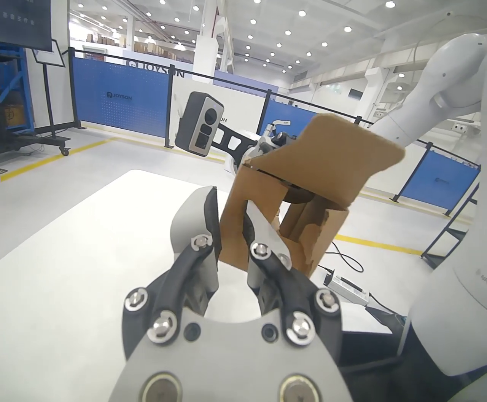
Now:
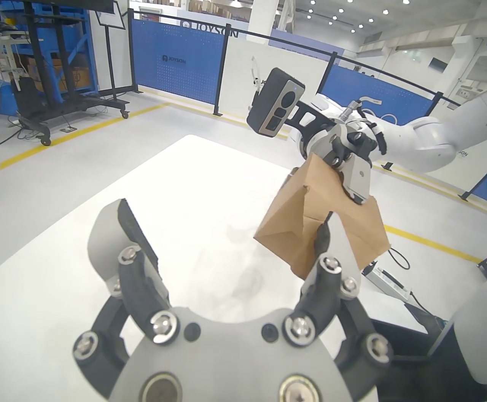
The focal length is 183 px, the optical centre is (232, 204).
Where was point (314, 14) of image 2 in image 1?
[250, 57]
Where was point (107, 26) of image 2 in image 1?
[45, 64]
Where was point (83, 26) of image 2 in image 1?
[18, 63]
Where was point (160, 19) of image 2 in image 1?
[106, 58]
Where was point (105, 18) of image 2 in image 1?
[42, 56]
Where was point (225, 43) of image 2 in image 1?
[170, 82]
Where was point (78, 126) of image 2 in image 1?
[9, 167]
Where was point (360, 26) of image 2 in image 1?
[290, 66]
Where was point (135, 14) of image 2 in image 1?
[77, 53]
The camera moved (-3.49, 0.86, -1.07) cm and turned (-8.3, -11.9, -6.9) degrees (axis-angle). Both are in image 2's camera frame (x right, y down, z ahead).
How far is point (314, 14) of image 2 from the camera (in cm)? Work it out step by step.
Same point in image 1: (250, 57)
Lens distortion: too large to triangulate
Estimated depth ≈ 467.8 cm
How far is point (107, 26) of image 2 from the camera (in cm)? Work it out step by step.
Same point in image 1: (45, 64)
Lens distortion: too large to triangulate
Estimated depth ≈ 193.5 cm
